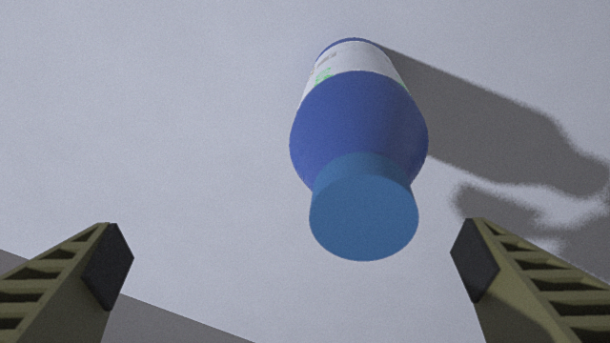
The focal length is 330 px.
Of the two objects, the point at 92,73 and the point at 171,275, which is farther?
the point at 171,275

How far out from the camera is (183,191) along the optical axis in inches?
11.18

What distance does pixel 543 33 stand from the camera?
199 mm

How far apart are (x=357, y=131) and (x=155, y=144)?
8.18 inches

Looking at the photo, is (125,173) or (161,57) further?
(125,173)

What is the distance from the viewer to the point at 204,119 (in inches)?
9.80

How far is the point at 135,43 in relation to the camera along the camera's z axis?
22.6cm

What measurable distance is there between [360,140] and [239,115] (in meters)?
0.159

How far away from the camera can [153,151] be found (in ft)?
0.875

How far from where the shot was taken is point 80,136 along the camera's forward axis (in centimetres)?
26.7

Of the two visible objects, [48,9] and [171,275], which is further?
[171,275]

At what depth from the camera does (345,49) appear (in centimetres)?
17.7

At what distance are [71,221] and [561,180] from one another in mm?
415

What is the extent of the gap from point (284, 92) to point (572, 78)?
183 mm

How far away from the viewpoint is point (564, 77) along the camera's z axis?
0.210 m

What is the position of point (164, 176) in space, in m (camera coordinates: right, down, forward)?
(-0.117, 0.004, 0.278)

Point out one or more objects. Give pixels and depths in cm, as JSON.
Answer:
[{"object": "bottle", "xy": [352, 121], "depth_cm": 10.8}]

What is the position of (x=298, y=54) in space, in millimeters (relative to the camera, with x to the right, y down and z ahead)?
(-4, -76, 219)
